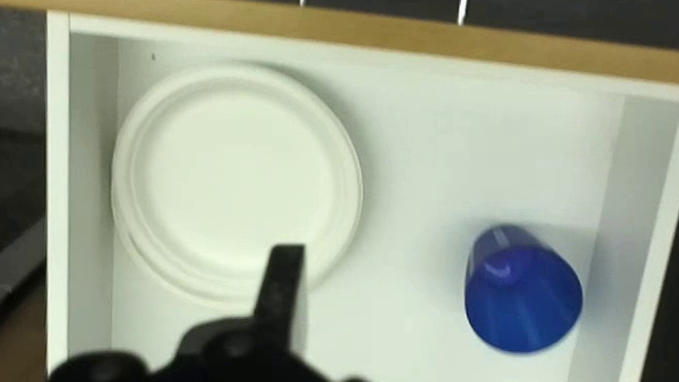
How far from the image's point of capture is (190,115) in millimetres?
535

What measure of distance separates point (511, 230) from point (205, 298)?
23.3 cm

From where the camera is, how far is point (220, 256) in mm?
569

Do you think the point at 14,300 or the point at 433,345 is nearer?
the point at 433,345

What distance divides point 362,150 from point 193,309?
0.602ft

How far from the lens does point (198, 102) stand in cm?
53.2

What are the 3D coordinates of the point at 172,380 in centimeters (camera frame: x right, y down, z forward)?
(-2.5, 2.9, 11.6)

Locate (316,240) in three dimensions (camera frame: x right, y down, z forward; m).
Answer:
(-0.017, 0.036, 0.553)

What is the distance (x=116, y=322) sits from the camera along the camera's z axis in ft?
1.963

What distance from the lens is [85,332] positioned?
54.5 centimetres

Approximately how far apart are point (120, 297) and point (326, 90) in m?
0.229

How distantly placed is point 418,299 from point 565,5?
782 mm

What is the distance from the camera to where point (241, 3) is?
41.4cm

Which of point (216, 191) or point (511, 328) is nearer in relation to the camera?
point (511, 328)

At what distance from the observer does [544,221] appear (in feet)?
1.837

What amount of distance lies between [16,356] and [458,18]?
46.3 cm

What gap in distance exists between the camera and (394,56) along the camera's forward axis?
428mm

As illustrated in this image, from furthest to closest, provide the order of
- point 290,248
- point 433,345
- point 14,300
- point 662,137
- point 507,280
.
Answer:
point 14,300
point 433,345
point 507,280
point 662,137
point 290,248

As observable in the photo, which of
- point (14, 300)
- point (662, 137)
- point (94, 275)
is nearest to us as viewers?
point (662, 137)

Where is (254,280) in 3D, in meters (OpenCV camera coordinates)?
(-0.063, 0.066, 0.563)

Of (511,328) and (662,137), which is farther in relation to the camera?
(511,328)

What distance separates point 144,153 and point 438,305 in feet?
0.814

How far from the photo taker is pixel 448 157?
21.65 inches
